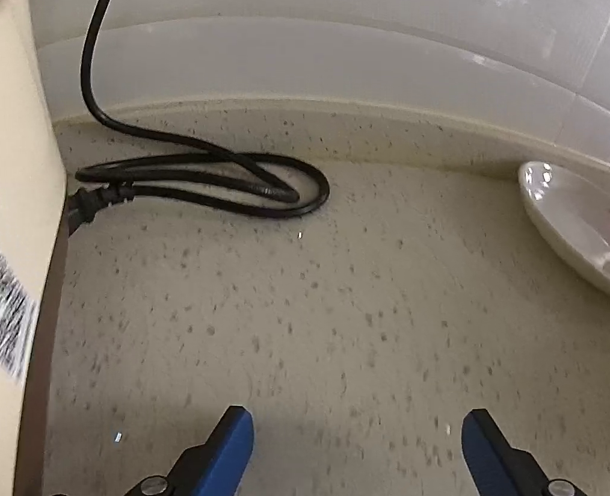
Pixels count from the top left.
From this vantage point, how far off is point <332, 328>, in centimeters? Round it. Around 14 cm.
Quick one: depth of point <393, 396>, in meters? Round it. Roughly 0.13 m.
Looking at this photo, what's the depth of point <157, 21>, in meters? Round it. Maybe 0.16 m.
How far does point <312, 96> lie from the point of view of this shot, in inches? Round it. 8 in or so.
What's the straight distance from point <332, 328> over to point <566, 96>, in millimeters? Around 266 mm.
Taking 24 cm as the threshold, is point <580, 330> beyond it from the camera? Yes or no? no
